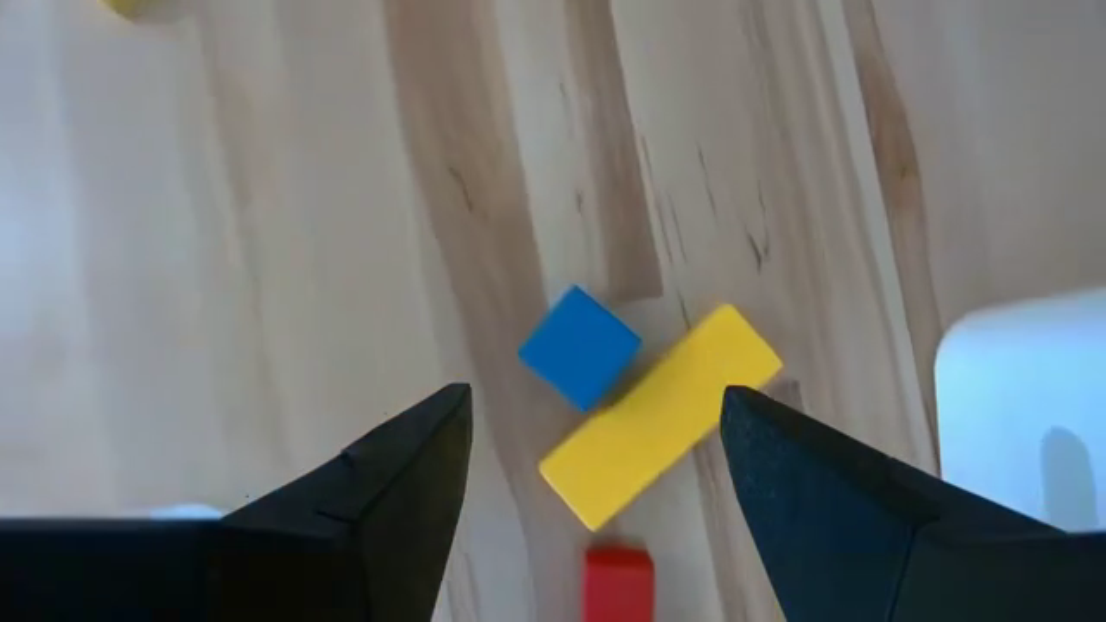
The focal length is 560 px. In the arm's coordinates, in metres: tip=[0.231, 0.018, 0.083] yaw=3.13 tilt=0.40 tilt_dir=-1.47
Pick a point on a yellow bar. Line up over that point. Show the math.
Yellow bar: pixel (659, 415)
Where the gripper would land: (598, 384)
Offset right in the image ~ 0.022 m
Offset up in the image ~ -0.012 m
Image right, in the arm's axes = (cos(yaw), sin(yaw)) = (cos(3.13), sin(3.13)) = (-1.000, 0.012)
Image up, in the arm's axes = (-sin(yaw), cos(yaw)) = (-0.012, -1.000)
Move = offset right * image right + offset up * image up = 0.022 * (-1.000, 0.012) + (-0.012) * (-0.012, -1.000) = (-0.022, 0.012) m
Target = tip + move = (0.231, 0.018) + (-0.022, 0.012) = (0.209, 0.030) m
Distance to move = sqrt((-0.022)**2 + 0.012**2) = 0.025 m
Already lined up (within 0.02 m)? 0.025 >= 0.02, so no
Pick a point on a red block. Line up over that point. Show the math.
Red block: pixel (617, 579)
Where the gripper would land: (598, 384)
Offset right in the image ~ 0.008 m
Offset up in the image ~ -0.072 m
Image right, in the arm's axes = (cos(yaw), sin(yaw)) = (cos(3.13), sin(3.13)) = (-1.000, 0.012)
Image up, in the arm's axes = (-sin(yaw), cos(yaw)) = (-0.012, -1.000)
Move = offset right * image right + offset up * image up = 0.008 * (-1.000, 0.012) + (-0.072) * (-0.012, -1.000) = (-0.007, 0.072) m
Target = tip + move = (0.231, 0.018) + (-0.007, 0.072) = (0.224, 0.090) m
Distance to move = sqrt((-0.007)**2 + 0.072**2) = 0.072 m
Already lined up (within 0.02 m)? 0.072 >= 0.02, so no
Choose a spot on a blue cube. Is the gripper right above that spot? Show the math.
Blue cube: pixel (579, 348)
Where the gripper would land: (598, 384)
Offset right in the image ~ -0.006 m
Offset up in the image ~ 0.012 m
Image right, in the arm's axes = (cos(yaw), sin(yaw)) = (cos(3.13), sin(3.13)) = (-1.000, 0.012)
Image up, in the arm's axes = (-sin(yaw), cos(yaw)) = (-0.012, -1.000)
Move = offset right * image right + offset up * image up = -0.006 * (-1.000, 0.012) + 0.012 * (-0.012, -1.000) = (0.006, -0.012) m
Target = tip + move = (0.231, 0.018) + (0.006, -0.012) = (0.237, 0.006) m
Distance to move = sqrt(0.006**2 + (-0.012)**2) = 0.013 m
Lined up (within 0.02 m)? 0.013 < 0.02, so yes
